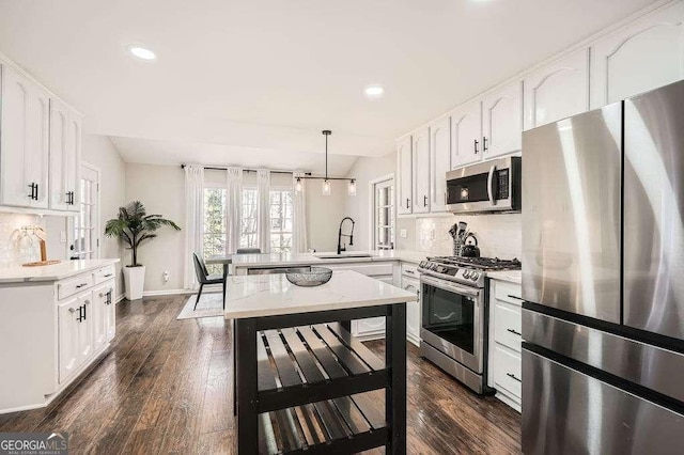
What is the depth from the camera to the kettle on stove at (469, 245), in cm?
312.3
